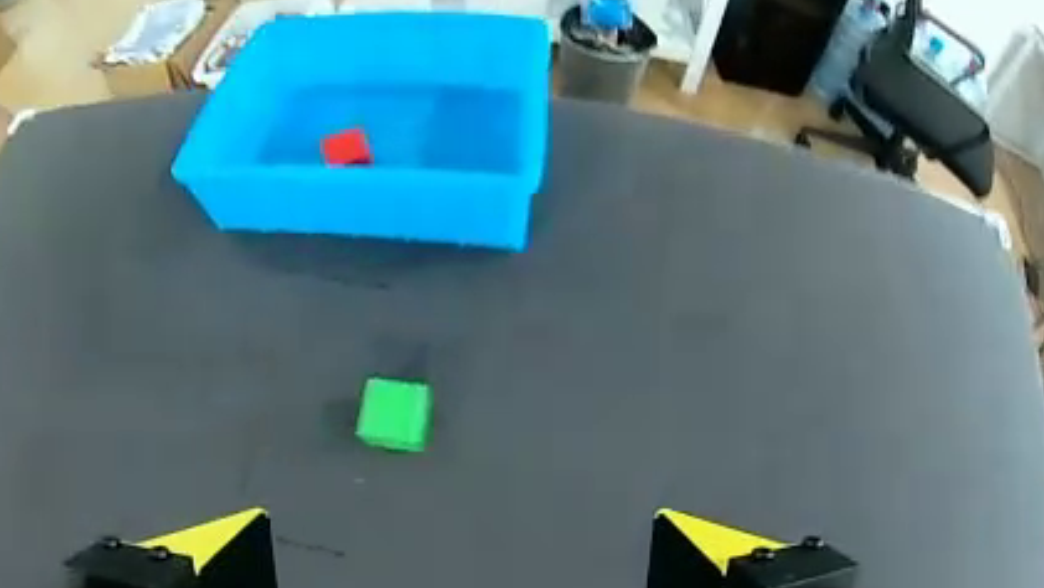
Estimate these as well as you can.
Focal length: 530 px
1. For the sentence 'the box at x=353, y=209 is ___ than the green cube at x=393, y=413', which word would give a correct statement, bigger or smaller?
bigger
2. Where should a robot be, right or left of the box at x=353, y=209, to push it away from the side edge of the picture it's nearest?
left
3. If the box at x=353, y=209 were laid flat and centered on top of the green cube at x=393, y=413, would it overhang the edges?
yes
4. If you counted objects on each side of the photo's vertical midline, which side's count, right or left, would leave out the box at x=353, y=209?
right
